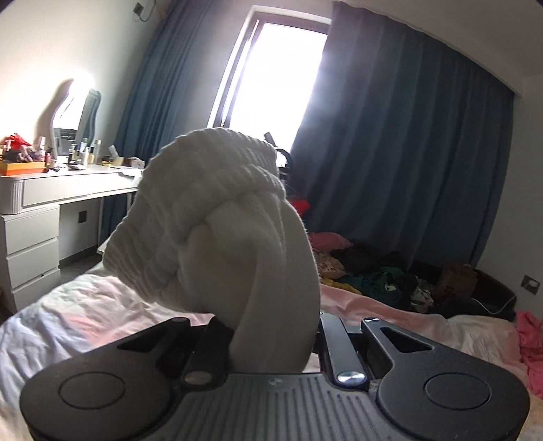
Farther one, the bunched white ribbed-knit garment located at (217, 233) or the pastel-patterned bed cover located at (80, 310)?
the pastel-patterned bed cover
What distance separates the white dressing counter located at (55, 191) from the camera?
0.99 meters
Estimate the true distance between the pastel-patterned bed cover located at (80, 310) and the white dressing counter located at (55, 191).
0.96 meters
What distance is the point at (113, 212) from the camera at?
1.90 meters
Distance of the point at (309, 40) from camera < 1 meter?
no
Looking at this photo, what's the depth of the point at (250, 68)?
1.85 meters
